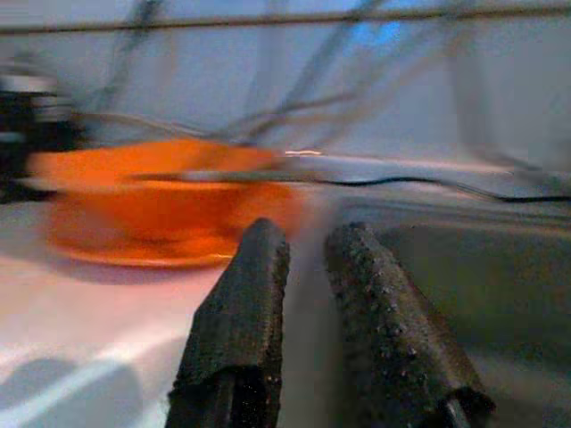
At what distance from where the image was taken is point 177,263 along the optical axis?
24.6 centimetres

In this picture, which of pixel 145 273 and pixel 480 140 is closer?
pixel 145 273

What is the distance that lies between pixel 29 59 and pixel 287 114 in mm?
445

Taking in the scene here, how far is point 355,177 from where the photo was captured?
0.461 m

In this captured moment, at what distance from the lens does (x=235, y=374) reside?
5.7 centimetres

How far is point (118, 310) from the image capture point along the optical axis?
0.675 ft

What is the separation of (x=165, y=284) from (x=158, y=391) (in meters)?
0.089

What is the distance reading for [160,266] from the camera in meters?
0.248

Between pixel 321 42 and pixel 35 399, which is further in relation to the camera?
pixel 321 42

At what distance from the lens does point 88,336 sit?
183 mm

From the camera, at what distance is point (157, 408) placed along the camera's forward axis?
145mm

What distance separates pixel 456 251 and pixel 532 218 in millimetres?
87

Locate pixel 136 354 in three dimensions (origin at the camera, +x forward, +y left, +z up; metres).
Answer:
(0.173, 0.073, -0.072)

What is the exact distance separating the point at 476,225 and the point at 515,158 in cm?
11.1

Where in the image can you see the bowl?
(151, 209)

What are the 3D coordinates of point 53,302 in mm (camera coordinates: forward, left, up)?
(211, 139, -57)

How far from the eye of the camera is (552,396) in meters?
0.362

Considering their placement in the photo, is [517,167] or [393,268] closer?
[393,268]

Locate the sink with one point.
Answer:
(465, 276)
